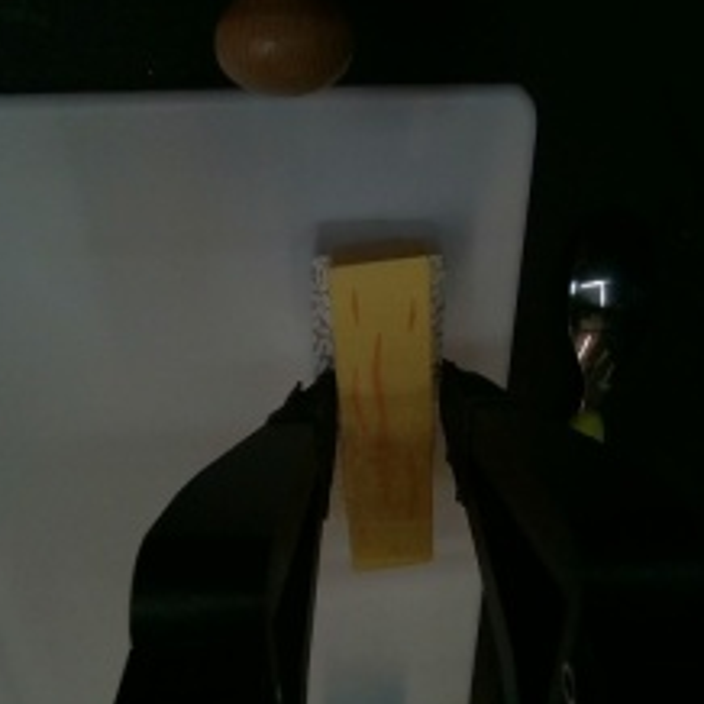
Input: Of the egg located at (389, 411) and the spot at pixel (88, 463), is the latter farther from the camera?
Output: yes
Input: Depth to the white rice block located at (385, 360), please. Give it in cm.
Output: 13.3 centimetres
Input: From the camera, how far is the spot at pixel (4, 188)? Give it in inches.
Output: 5.9 inches
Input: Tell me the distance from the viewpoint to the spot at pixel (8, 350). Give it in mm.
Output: 168 millimetres
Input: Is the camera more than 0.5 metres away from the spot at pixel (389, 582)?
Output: no
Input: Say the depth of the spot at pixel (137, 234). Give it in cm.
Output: 15.4 centimetres
